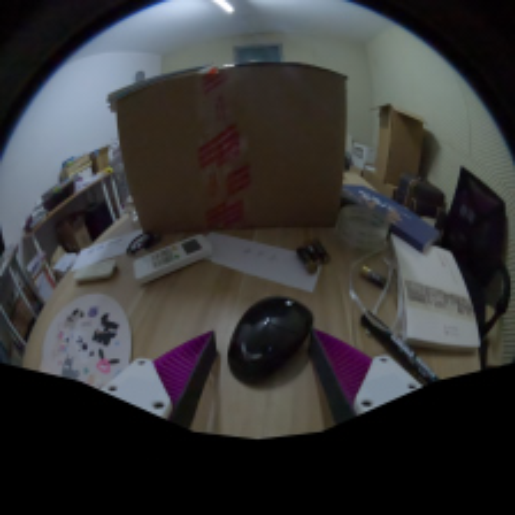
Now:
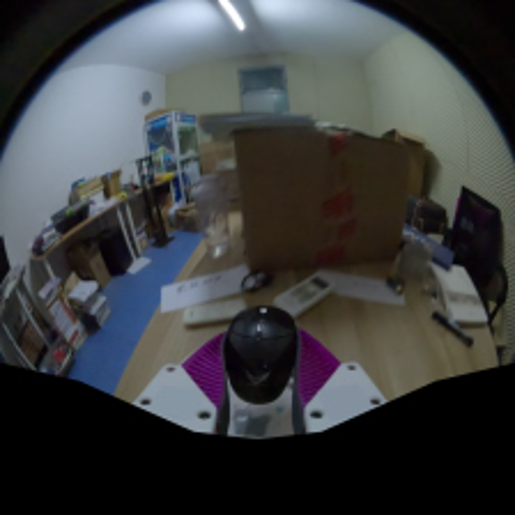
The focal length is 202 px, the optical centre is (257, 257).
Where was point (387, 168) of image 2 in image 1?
[295, 98]
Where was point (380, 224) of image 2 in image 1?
[294, 173]
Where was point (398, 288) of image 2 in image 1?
[308, 264]
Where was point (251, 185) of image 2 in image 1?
[128, 144]
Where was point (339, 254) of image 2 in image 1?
[236, 213]
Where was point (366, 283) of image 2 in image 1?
[263, 253]
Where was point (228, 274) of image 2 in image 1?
[129, 237]
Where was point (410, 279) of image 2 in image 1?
[344, 254]
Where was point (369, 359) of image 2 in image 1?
hidden
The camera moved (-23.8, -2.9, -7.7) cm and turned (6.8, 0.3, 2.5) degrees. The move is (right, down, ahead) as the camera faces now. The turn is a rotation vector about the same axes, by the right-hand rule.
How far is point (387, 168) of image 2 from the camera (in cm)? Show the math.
Match in image 1: (295, 98)
Lens distortion: too large to triangulate
Estimated depth ≈ 34.3 cm
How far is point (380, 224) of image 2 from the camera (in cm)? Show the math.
Match in image 1: (294, 173)
Lens distortion: too large to triangulate
Estimated depth ≈ 41.4 cm
